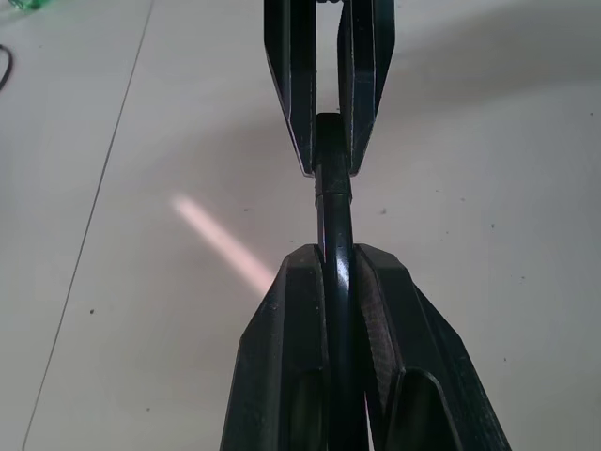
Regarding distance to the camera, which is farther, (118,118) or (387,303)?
(118,118)

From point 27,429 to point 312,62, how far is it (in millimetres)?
234

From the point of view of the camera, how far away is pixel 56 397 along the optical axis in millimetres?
201

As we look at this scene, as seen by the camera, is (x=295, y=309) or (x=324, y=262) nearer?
(x=295, y=309)

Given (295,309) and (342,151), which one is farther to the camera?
(342,151)

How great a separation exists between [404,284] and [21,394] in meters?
0.240

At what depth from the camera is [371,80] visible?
4.17 inches

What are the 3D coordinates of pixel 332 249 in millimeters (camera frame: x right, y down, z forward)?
(8, 6, 94)

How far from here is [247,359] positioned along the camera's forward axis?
2.49 inches

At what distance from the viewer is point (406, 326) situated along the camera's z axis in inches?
2.51

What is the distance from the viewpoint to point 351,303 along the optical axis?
0.278 ft

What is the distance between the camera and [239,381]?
0.197ft

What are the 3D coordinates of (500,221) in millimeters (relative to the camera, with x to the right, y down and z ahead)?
(103, -3, 189)

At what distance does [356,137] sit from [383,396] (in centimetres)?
7.1

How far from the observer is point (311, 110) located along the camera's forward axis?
0.356 feet

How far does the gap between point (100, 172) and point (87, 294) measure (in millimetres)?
104

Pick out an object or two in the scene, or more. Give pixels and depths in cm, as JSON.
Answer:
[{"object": "cap", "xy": [331, 155], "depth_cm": 10.7}, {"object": "marker", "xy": [336, 225], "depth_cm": 9.7}]

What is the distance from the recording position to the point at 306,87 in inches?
4.28
